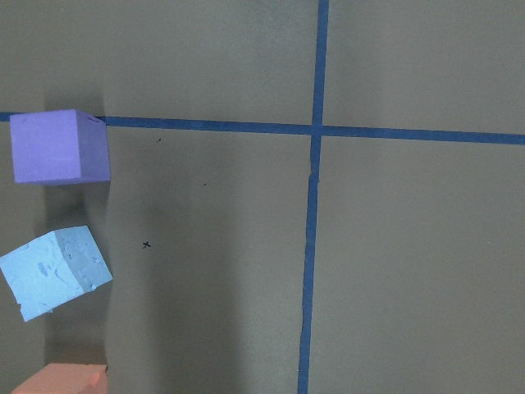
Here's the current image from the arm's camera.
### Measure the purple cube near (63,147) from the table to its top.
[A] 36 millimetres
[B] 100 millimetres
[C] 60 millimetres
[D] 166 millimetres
C

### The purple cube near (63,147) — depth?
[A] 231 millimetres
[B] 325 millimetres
B

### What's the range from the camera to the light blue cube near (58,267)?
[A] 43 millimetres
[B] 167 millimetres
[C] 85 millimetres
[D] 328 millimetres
D

